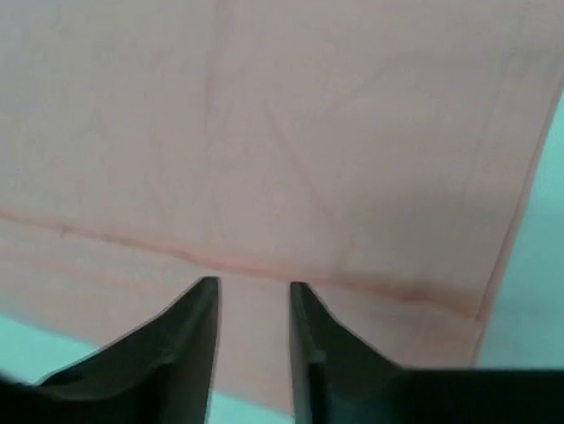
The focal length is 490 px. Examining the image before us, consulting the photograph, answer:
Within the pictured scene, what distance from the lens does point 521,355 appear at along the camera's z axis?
0.246 metres

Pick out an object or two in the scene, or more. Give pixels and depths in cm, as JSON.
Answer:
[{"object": "shirt", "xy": [248, 96], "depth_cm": 26.4}]

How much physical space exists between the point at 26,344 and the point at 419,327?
0.967 feet

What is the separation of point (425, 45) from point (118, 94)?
17.4 centimetres

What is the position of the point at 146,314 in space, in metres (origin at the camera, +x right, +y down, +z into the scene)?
(-0.091, 0.069, 0.320)

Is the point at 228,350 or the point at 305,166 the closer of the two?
the point at 305,166

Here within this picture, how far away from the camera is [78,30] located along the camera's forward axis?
28.8cm

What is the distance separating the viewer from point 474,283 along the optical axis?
0.246 meters

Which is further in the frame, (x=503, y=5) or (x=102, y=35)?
(x=102, y=35)

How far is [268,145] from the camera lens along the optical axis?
0.266 metres

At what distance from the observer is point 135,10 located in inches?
10.77

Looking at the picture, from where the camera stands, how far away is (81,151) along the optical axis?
1.008 feet

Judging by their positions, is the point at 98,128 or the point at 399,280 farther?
the point at 98,128

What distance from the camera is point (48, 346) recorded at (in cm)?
35.8

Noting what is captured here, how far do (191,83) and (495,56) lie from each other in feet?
0.507

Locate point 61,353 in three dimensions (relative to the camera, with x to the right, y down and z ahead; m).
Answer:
(-0.166, 0.107, 0.355)

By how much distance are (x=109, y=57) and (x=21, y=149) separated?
9.6cm

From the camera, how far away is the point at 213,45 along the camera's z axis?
0.263 meters
